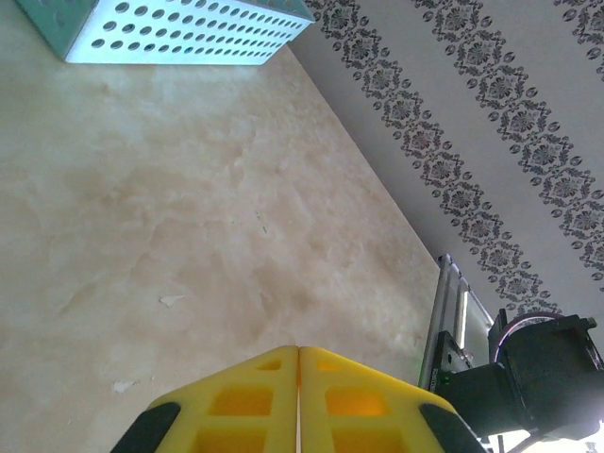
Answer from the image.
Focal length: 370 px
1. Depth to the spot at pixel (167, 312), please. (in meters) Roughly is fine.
around 0.21m
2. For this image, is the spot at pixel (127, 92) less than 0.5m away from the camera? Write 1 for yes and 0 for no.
1
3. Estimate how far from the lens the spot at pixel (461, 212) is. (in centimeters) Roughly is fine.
around 62cm
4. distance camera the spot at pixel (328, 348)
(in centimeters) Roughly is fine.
around 30cm
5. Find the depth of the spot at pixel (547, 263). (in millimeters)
around 596mm
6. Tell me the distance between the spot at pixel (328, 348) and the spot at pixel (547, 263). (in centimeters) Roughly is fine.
around 49cm
